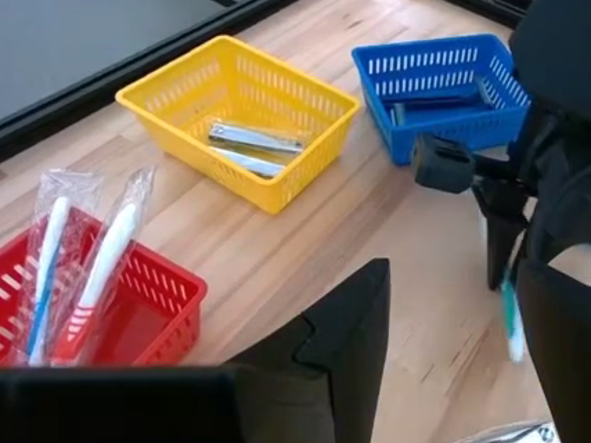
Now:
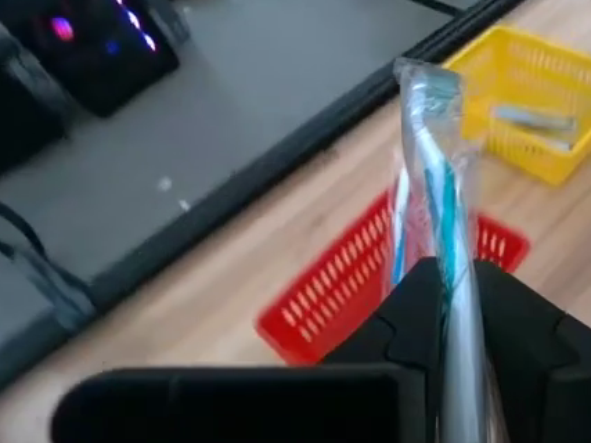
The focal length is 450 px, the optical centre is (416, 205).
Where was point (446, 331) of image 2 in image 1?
moved
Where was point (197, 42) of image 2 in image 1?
out of view
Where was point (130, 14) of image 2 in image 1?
out of view
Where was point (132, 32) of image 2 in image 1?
out of view
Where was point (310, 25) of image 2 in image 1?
[70, 6]
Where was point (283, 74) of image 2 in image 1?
[26, 60]
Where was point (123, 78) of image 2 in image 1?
out of view
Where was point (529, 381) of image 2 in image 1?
on the gripper
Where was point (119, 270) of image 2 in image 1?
out of view
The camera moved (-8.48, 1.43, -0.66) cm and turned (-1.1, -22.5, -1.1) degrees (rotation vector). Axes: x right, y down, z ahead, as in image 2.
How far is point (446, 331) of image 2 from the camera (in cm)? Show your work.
Same point in image 1: it moved, so can't triangulate
Depth ≈ 8.4 cm
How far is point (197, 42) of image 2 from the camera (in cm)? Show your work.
Same point in image 1: out of view, so can't triangulate
Depth ≈ 232.1 cm
